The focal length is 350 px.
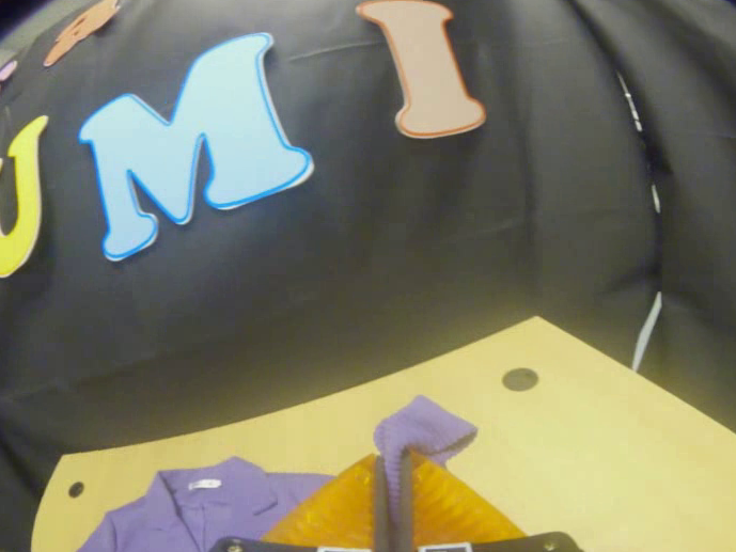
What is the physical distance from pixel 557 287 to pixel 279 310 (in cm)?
47.4

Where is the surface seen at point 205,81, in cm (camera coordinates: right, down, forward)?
(-23.5, -32.2, 37.4)

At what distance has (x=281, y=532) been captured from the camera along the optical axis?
0.069 meters

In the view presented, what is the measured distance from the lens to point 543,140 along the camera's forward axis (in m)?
0.475

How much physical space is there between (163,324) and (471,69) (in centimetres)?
65.7

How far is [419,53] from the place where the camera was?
0.412 metres

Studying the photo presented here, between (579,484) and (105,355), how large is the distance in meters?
0.718

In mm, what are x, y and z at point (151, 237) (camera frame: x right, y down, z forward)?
(-317, -72, 427)

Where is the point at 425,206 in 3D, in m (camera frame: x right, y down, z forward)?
(0.082, -0.116, 0.484)

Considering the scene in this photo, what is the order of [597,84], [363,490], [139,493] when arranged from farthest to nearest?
[597,84] > [139,493] > [363,490]

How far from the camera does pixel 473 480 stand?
0.293 m

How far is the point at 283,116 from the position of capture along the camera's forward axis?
15.91 inches

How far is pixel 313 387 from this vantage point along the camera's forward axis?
52.3 cm

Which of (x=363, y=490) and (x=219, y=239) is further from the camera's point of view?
(x=219, y=239)

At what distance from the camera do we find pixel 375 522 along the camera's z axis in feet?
0.249

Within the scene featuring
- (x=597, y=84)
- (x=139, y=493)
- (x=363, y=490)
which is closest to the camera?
(x=363, y=490)

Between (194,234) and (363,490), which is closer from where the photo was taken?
(363,490)

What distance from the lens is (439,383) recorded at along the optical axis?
0.483m

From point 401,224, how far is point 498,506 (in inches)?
16.67

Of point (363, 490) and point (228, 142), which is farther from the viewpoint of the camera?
point (228, 142)

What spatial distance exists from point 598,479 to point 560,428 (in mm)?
97

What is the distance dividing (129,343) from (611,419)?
28.01 inches

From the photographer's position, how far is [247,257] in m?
0.453
